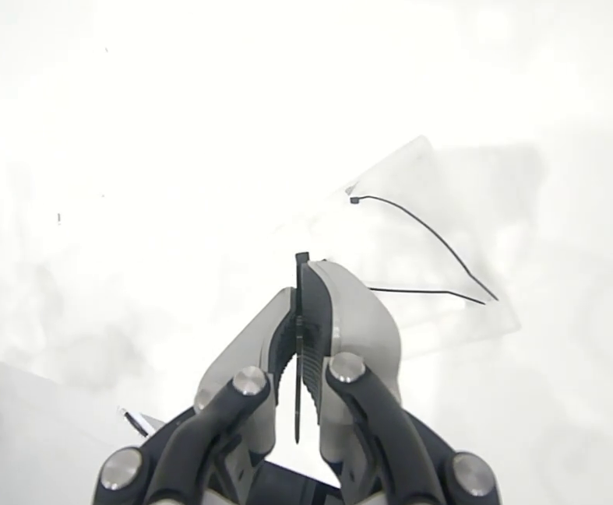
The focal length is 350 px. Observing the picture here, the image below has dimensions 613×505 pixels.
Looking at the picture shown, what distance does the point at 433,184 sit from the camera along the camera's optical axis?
19.0cm

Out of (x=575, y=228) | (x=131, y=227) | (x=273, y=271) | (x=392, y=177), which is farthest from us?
(x=131, y=227)

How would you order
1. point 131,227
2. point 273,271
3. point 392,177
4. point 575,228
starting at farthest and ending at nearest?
point 131,227 → point 273,271 → point 392,177 → point 575,228

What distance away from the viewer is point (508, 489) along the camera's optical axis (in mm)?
202

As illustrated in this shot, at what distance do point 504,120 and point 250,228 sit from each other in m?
0.16

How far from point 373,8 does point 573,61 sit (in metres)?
0.09

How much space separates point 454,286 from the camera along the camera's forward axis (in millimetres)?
194

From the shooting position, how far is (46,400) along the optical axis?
6.293ft

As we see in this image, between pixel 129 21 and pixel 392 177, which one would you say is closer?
pixel 392 177

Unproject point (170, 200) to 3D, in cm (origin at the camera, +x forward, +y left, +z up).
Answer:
(27.5, 10.8, 3.9)

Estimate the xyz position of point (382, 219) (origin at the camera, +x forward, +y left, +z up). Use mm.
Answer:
(205, -43, 18)

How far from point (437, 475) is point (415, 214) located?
0.15m

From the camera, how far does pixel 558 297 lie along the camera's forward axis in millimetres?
173

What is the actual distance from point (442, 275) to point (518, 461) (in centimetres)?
12.0

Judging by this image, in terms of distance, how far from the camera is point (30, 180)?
0.35m

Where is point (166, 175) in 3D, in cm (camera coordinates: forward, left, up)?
(27.1, 10.9, 5.8)

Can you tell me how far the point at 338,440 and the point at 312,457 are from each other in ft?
0.70

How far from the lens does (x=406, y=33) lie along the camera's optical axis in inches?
7.19

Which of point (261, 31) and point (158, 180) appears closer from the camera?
point (261, 31)

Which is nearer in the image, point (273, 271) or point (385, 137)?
point (385, 137)

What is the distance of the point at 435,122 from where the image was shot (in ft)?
0.60

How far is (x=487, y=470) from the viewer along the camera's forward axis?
66mm
